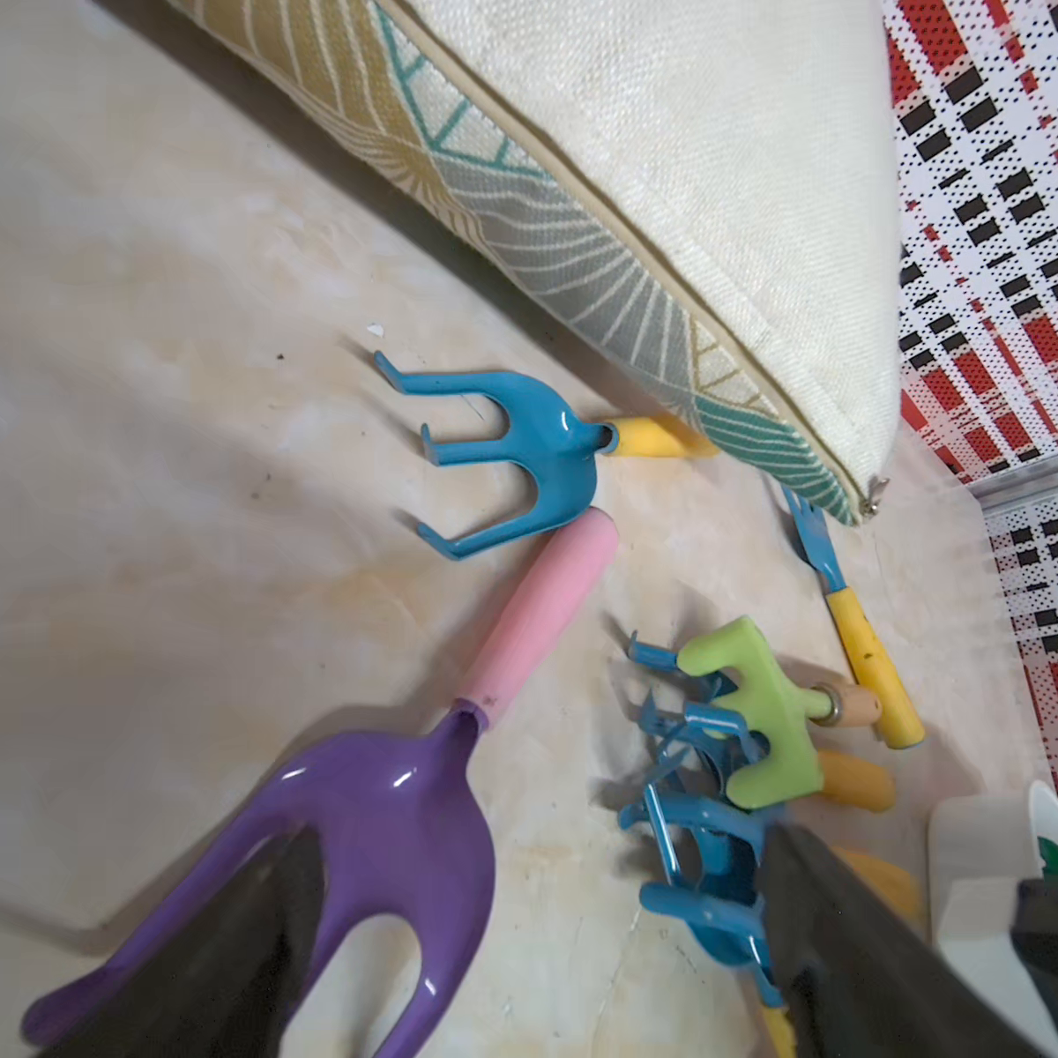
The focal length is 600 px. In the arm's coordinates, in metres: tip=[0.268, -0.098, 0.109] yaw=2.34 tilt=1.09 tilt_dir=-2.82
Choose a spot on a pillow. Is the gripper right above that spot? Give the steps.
Pillow: pixel (690, 185)
Where the gripper would land: (305, 850)
Error right in the picture ≈ 0.041 m
Error up in the picture ≈ 0.165 m
Picture right, in the arm's axes = (cos(yaw), sin(yaw)) = (cos(2.34), sin(2.34)) = (-0.696, 0.718)
Picture up, in the arm's axes = (-sin(yaw), cos(yaw)) = (-0.718, -0.696)
Move = error right × picture right + error up × picture up = 0.041 × (-0.696, 0.718) + 0.165 × (-0.718, -0.696) = (-0.147, -0.085) m
Goal = tip + move = (0.268, -0.098) + (-0.147, -0.085) = (0.121, -0.183) m
Distance to move = √((-0.147)² + (-0.085)²) = 0.170 m
Lined up (within 0.02 m)? 0.170 ≥ 0.02, so no
